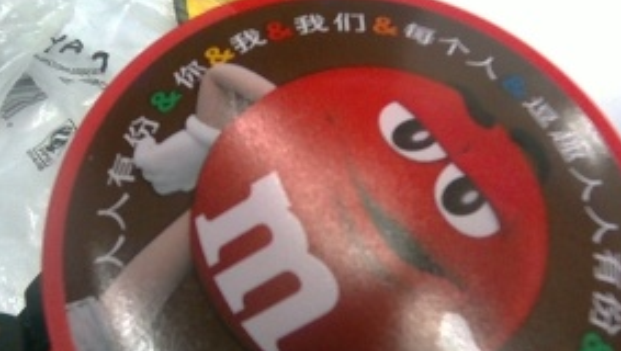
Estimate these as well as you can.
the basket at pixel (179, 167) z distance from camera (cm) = Not in this picture
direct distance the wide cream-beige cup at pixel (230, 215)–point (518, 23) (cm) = Wide cream-beige cup not visible
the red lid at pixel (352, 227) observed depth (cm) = 4.5
